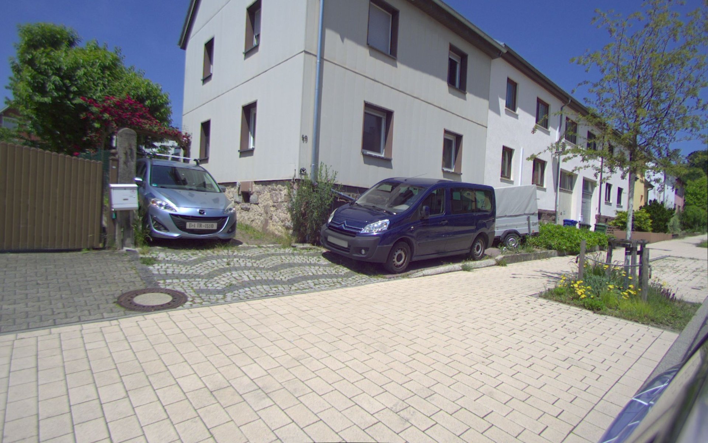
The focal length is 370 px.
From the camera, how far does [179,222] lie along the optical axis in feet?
21.9

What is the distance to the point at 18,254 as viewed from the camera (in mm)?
5267

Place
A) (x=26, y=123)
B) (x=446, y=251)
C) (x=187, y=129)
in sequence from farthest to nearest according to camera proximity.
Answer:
(x=26, y=123), (x=187, y=129), (x=446, y=251)

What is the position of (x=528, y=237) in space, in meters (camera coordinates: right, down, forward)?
(5.98, 0.64, 12.20)

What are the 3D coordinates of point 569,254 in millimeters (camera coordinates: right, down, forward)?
(7569, 1232, 12566)

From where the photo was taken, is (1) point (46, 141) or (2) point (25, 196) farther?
(1) point (46, 141)

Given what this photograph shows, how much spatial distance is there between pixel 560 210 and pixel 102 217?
68.3 feet

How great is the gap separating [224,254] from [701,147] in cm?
802

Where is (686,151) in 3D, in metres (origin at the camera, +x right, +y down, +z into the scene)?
(5.93, -1.11, 6.44)

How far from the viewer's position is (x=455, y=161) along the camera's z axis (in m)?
13.3

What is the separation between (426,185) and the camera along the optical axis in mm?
7859

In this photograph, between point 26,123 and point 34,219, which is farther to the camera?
point 26,123

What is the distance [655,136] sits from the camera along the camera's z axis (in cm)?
645

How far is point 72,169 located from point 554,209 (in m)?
20.1

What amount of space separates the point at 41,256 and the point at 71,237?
53 centimetres

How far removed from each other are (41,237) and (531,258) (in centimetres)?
1121

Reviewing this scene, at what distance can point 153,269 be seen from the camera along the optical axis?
551 centimetres

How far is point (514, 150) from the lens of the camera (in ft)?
52.7

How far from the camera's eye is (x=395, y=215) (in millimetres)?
7122

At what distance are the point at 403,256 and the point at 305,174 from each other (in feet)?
9.78

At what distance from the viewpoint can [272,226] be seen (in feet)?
27.1

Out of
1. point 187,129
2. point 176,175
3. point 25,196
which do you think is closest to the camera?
point 25,196
